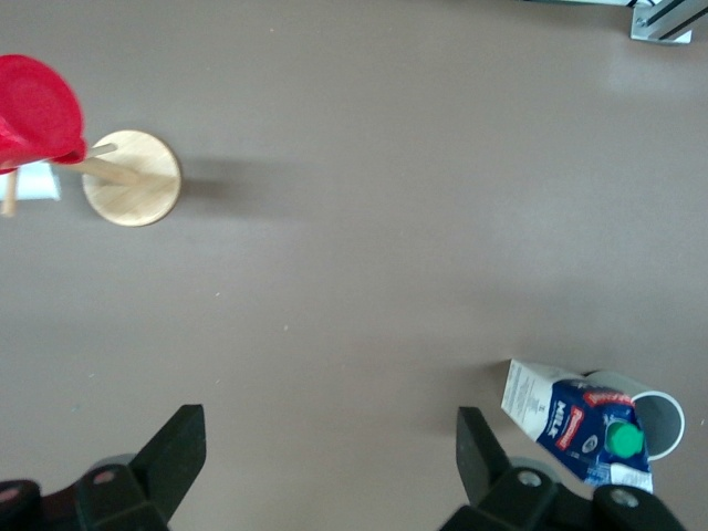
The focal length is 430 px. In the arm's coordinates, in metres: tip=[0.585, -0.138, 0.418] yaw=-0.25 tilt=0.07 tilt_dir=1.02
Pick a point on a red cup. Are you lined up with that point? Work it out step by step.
Red cup: at (40, 110)
Spot straight below the gripper: (344, 309)
Offset right in the picture ≈ -0.200 m
Offset up in the picture ≈ 0.172 m
Picture right, in the arm's axes = (cos(yaw), sin(yaw)) = (cos(-0.25), sin(-0.25)) = (0.969, -0.247)
Picture up, in the arm's axes = (-sin(yaw), cos(yaw)) = (0.247, 0.969)
Move = offset right · picture right + offset up · picture up = -0.200 · (0.969, -0.247) + 0.172 · (0.247, 0.969) = (-0.151, 0.216) m
Target = tip + move = (0.585, -0.138) + (-0.151, 0.216) = (0.434, 0.078) m
Length of the move = √((-0.151)² + 0.216²) = 0.264 m
Lined up (within 0.02 m)? 0.264 ≥ 0.02, so no
